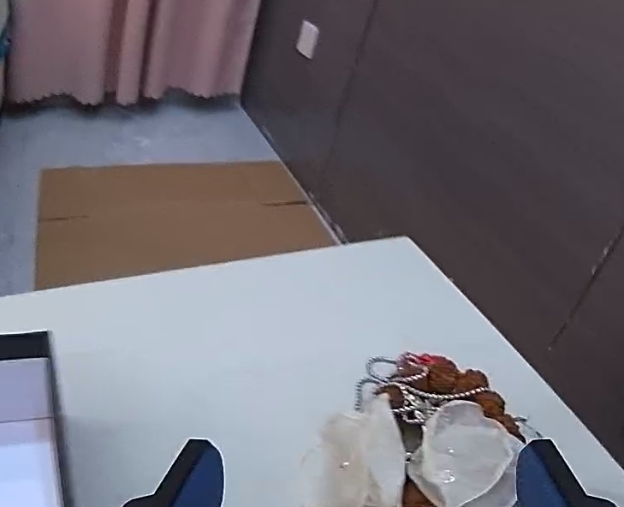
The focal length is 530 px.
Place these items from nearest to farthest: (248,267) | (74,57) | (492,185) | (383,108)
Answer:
(248,267), (492,185), (383,108), (74,57)

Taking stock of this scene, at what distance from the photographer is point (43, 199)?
44.38 inches

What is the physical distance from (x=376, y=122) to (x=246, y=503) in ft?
3.130

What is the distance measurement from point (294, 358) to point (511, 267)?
22.22 inches

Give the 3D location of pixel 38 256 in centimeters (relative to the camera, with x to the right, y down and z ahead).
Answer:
(-55.8, -0.6, 97.5)

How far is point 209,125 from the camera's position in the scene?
163.5 cm

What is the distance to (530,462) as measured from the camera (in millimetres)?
93

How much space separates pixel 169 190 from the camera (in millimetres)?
1268

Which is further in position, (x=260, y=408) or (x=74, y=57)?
(x=74, y=57)

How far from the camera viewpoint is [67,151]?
1.332 meters

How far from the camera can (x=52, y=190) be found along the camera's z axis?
3.831 feet

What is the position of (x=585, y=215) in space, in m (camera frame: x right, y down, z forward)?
(0.365, -0.058, 0.643)

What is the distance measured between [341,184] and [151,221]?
1.445ft

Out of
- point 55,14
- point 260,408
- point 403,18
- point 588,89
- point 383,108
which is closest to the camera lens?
point 260,408

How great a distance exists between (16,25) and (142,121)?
0.520 m

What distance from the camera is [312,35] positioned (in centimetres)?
131.1

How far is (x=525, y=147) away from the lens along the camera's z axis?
732 millimetres

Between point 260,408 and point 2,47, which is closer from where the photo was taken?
point 260,408

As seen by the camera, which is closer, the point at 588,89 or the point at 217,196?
the point at 588,89

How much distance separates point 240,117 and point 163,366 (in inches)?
60.69

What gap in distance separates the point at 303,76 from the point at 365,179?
1.388 feet

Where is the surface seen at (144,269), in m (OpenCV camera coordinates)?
(-0.332, 0.026, 1.007)

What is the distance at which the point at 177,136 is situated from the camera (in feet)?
4.996
